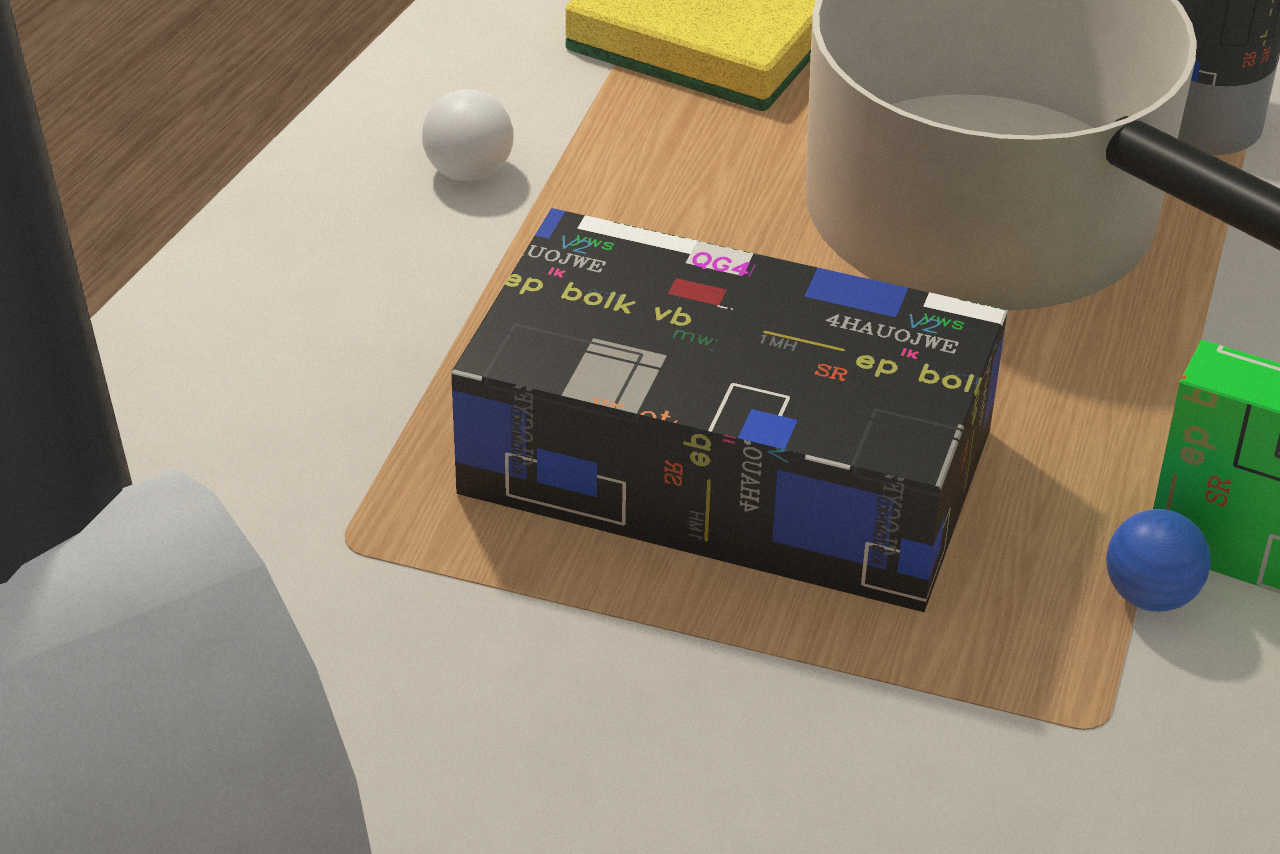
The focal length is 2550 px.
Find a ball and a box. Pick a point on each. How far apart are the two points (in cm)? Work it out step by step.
Ball: pixel (1158, 560), depth ≈ 97.2 cm
Box: pixel (729, 405), depth ≈ 98.3 cm
Difference across the image ≈ 17.4 cm
Depth difference = 98.3 - 97.2 = 1.1 cm
Straight-line distance = √(difference across the image² + depth difference²) = √(17.4² + 1.1²) = 17.4 cm
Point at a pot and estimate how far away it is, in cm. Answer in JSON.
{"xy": [1003, 187], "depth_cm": 108.7}
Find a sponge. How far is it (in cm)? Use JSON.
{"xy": [699, 42], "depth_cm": 124.2}
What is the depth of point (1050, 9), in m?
1.212
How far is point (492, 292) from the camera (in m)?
1.138
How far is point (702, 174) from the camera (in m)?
1.206
